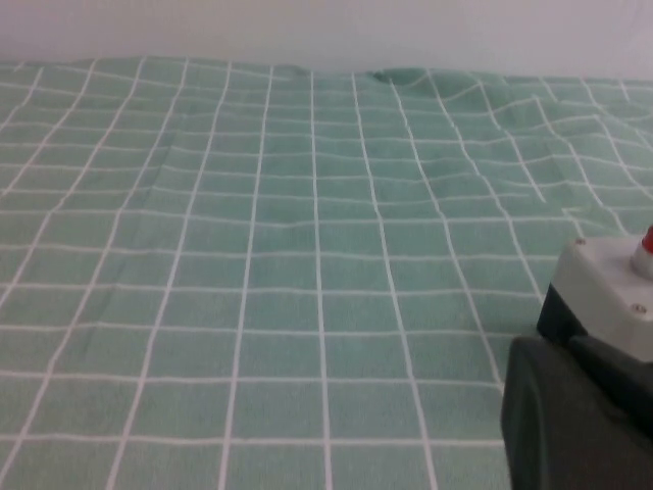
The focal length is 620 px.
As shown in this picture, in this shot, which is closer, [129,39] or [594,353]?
[594,353]

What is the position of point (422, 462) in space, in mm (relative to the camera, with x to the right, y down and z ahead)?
(48, 98, 290)

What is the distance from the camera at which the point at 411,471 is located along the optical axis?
286mm

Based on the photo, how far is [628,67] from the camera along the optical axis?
755mm

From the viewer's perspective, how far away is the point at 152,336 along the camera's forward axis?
35.8 cm

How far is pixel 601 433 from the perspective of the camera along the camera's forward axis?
83mm

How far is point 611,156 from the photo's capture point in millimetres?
574

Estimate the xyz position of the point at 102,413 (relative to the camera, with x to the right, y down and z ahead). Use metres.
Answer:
(-0.108, 0.080, 0.309)

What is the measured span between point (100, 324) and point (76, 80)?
40.6 cm

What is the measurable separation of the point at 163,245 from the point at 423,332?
19.2 centimetres

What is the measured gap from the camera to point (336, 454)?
11.52 inches

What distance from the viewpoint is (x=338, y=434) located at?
11.91 inches

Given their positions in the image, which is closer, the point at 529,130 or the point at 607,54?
the point at 529,130

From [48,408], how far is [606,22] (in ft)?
2.348

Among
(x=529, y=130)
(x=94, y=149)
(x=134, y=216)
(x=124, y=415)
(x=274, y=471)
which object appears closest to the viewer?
(x=274, y=471)

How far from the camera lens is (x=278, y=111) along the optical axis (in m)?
0.644

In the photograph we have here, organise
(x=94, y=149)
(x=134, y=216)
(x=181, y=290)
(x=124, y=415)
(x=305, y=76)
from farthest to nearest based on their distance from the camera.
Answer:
(x=305, y=76), (x=94, y=149), (x=134, y=216), (x=181, y=290), (x=124, y=415)

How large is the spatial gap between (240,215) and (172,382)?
0.173 metres

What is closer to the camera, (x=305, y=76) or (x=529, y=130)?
(x=529, y=130)

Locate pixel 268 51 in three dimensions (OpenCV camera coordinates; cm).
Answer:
(-6.0, -23.7, 73.1)

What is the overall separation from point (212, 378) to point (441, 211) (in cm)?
23.6

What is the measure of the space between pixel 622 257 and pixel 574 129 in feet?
1.095

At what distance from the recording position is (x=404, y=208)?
48.5 cm
